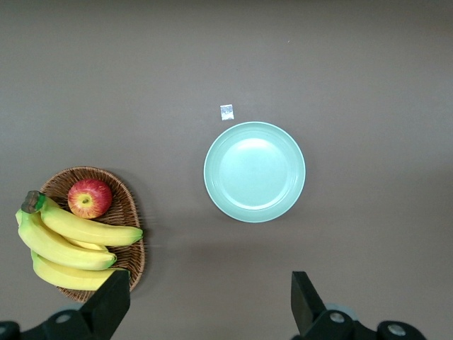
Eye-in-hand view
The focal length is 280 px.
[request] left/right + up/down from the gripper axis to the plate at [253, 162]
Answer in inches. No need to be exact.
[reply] right 2 / up 2
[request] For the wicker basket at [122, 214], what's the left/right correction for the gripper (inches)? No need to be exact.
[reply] left 8
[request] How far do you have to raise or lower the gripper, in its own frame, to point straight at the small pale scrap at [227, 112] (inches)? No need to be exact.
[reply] up 6
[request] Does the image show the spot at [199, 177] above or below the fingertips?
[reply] above
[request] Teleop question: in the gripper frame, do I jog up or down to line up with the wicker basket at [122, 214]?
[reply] down
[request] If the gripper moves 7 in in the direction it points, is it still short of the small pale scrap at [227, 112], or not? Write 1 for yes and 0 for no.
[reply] 1
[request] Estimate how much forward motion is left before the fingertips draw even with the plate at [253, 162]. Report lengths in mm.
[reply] 390
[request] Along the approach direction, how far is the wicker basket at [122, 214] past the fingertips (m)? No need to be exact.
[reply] 0.38
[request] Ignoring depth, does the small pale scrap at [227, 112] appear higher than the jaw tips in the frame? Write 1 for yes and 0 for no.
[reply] 1
